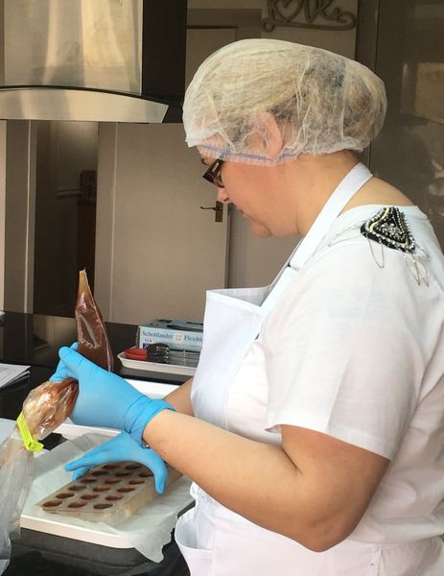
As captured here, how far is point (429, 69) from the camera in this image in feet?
11.7

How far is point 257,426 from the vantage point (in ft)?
3.34

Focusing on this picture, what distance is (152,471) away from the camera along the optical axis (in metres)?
1.32

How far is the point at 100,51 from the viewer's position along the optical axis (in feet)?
6.61

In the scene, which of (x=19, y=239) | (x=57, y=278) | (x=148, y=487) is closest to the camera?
(x=148, y=487)

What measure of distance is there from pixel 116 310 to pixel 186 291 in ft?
1.59

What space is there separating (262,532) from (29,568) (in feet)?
1.09

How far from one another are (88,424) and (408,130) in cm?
282

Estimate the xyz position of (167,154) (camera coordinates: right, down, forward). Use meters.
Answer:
(-0.33, -0.80, 4.67)

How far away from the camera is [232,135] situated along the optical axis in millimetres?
1049

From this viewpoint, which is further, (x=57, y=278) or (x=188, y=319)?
(x=57, y=278)

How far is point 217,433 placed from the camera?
0.95 metres

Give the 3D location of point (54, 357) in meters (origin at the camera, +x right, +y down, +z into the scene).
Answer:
(-0.48, 0.20, 2.23)

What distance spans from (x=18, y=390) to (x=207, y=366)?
0.96 meters

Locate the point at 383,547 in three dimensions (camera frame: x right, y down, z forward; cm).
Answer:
(21, 34, 103)

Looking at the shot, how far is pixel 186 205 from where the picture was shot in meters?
4.66

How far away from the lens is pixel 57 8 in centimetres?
204

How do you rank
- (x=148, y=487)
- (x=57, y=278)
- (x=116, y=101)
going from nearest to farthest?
(x=148, y=487) < (x=116, y=101) < (x=57, y=278)

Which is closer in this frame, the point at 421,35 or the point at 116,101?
the point at 116,101

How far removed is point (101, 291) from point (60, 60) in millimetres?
2994

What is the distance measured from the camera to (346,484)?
0.84 m

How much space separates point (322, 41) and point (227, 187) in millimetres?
3108

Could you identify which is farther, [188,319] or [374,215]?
[188,319]
